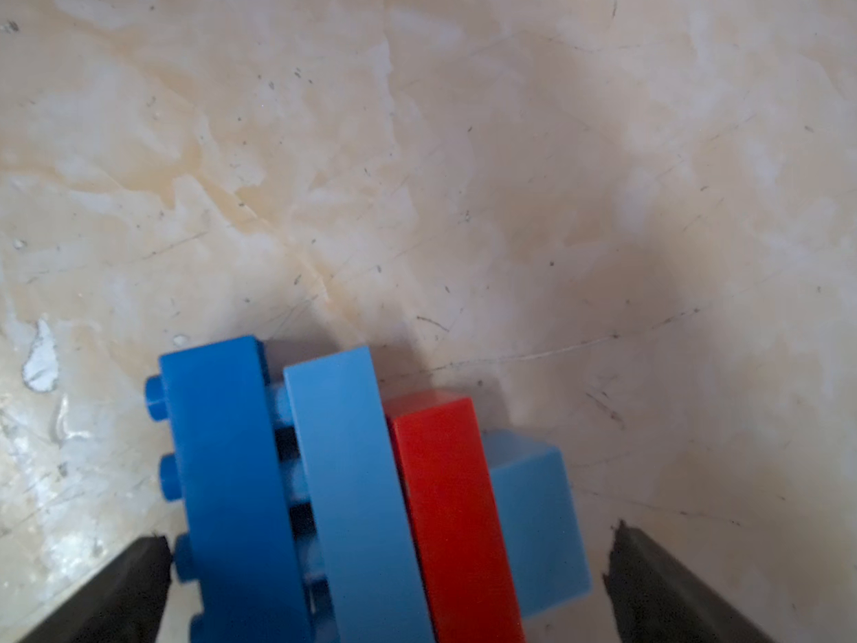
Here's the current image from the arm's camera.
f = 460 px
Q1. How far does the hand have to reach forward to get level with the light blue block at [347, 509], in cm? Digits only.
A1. 0.7

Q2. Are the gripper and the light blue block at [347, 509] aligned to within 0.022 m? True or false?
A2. True.

